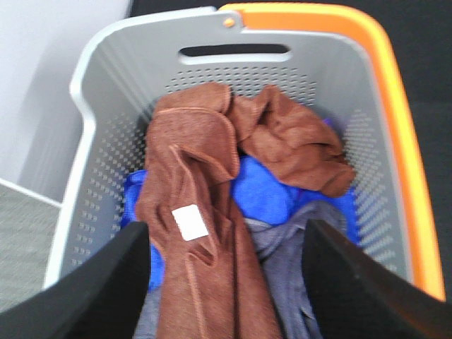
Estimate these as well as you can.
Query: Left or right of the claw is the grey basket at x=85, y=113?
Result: left
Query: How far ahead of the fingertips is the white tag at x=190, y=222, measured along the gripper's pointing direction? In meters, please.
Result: 0.143
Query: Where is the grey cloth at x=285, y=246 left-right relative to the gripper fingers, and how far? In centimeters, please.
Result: 6.2 right
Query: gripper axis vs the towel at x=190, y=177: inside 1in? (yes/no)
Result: No
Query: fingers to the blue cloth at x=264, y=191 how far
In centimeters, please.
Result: 24.9
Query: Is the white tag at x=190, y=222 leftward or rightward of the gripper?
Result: left
